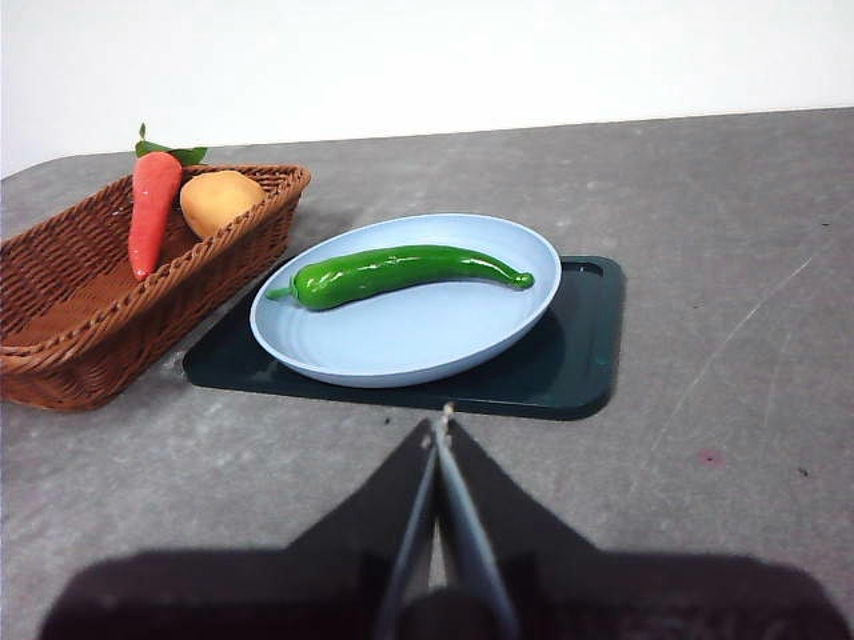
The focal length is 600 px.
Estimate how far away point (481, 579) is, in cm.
8.4
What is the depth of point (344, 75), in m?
0.749
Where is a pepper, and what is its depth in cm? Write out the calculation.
Position in the image: (402, 271)
Endpoints: (289, 286), (505, 262)
Size in pixels = √((505 − 289)² + (286 − 262)²) = 217 px
Real size ≈ 14.7 cm
Distance from the camera = focal length × real size ÷ size in pixels = 600 × 14.7 ÷ 217 = 40.6 cm
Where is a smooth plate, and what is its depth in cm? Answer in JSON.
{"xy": [402, 351], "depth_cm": 36.5}
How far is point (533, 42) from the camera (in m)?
0.667
